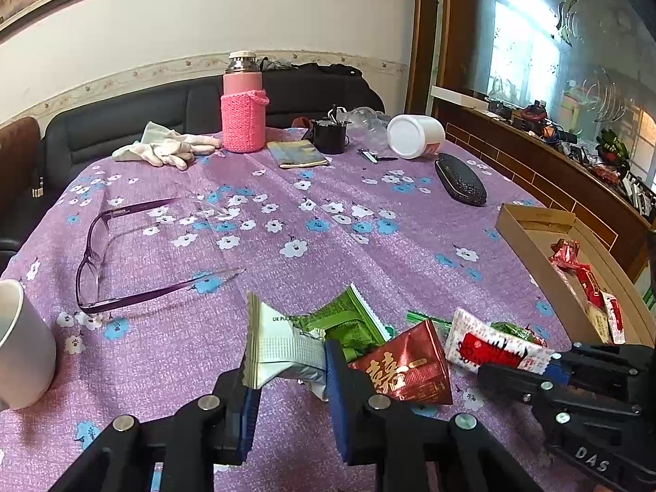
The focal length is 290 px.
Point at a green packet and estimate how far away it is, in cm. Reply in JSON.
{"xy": [348, 322], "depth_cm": 17.5}
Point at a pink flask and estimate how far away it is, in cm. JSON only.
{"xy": [243, 112], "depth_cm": 42.6}
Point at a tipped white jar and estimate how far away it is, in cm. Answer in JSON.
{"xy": [413, 136], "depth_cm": 44.9}
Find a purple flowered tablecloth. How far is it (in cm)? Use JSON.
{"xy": [296, 248], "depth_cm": 26.8}
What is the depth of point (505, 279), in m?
0.247
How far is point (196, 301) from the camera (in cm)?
21.9
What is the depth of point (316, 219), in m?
0.304
